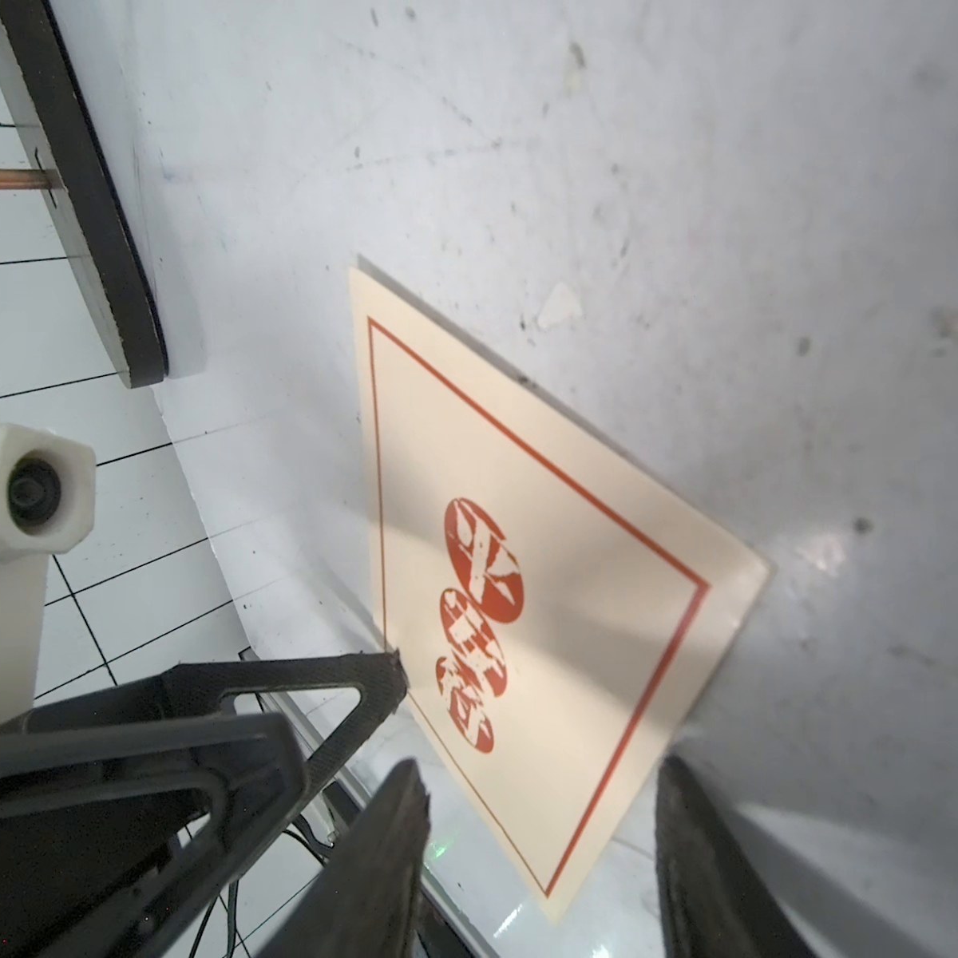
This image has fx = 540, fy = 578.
Query: how far is the card in front of gripper along the direction its pointing
Roughly is fine. Reply in plain English.
Result: About 16 millimeters, forward only.
Query: Please report the up or down distance, in the wrist camera image, between the gripper's pointing line and the card. Roughly is fine. Reply in plain English.
Result: 26 millimeters up.
Query: What lateral offset do the fingertips have to make up to be aligned with the card? Roughly is fine. Reply in plain English.
Result: It's 4 millimeters to the right.
